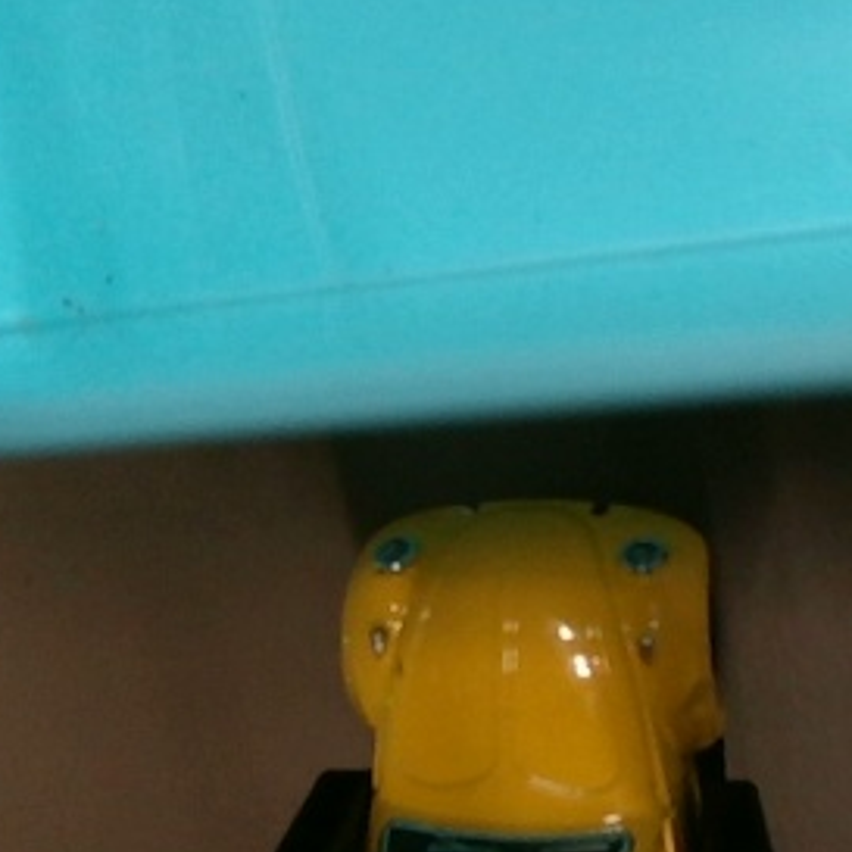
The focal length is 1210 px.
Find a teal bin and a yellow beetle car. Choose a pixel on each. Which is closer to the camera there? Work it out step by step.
Teal bin: pixel (198, 51), depth ≈ 19.1 cm
Yellow beetle car: pixel (528, 660), depth ≈ 14.6 cm
Comparison: 14.6 < 19.1
Closer: yellow beetle car
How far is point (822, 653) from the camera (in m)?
0.184
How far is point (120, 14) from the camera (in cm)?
19.3
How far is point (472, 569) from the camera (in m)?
0.155
